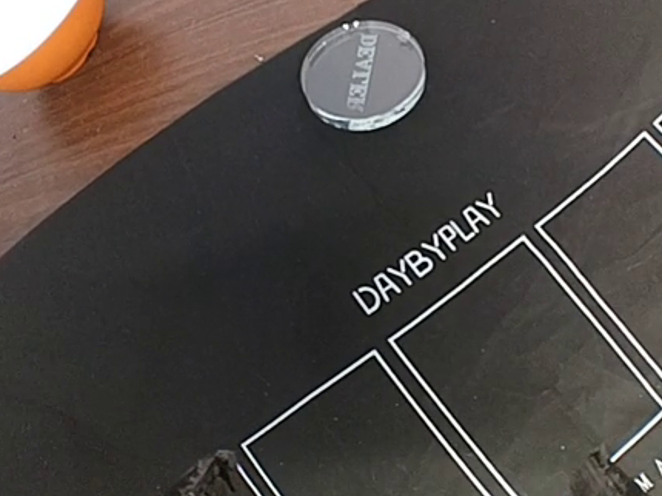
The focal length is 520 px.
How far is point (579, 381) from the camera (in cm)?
18.9
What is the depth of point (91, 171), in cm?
25.8
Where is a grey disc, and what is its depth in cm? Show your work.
Pixel: (362, 76)
Edges: (300, 75), (425, 75)
Span in the image = 425 - 300 = 125 px
Actual span ≈ 6.0 cm
Distance from the camera = focal length * actual span / span in the image = 520 * 6.0 / 125 = 25.0 cm
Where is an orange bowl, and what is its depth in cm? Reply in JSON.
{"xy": [31, 30], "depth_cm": 23.5}
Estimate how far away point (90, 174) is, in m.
0.26
